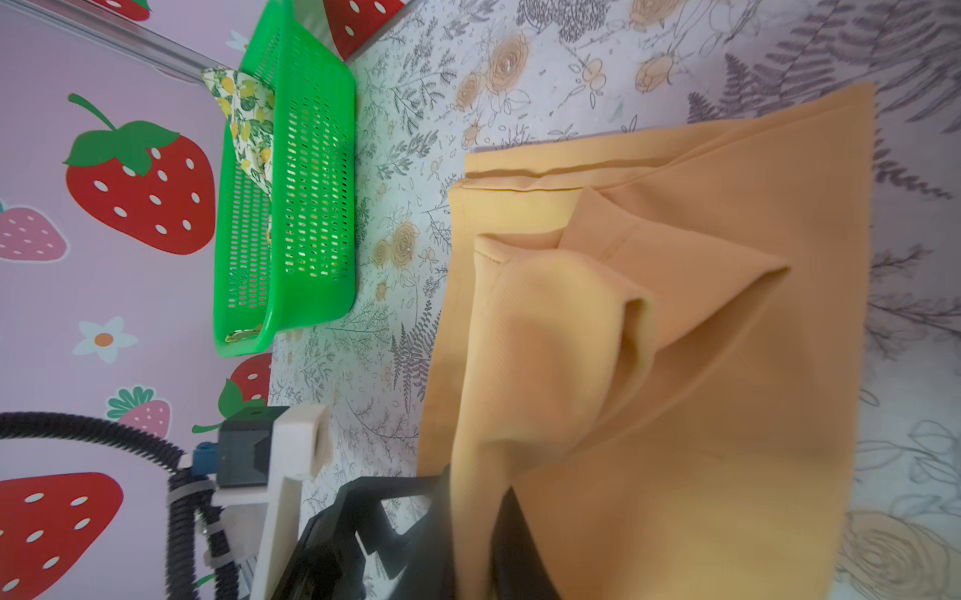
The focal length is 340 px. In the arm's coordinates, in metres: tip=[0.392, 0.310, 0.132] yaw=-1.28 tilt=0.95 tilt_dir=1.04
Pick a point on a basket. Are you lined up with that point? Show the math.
Basket: pixel (282, 286)
Spot straight below the gripper: (621, 431)
Error right in the image ≈ -0.261 m
Error up in the image ≈ 0.092 m
Image right, in the arm's axes = (cos(yaw), sin(yaw)) = (cos(-1.28), sin(-1.28)) = (0.287, -0.958)
Image up, in the arm's axes = (-sin(yaw), cos(yaw)) = (0.958, 0.287)
Move = error right · image right + error up · image up = -0.261 · (0.287, -0.958) + 0.092 · (0.958, 0.287) = (0.013, 0.276) m
Target = tip + move = (0.392, 0.310) + (0.013, 0.276) = (0.405, 0.586) m
Length of the move = √(0.013² + 0.276²) = 0.276 m
Lined up (within 0.02 m)? 0.276 ≥ 0.02, so no
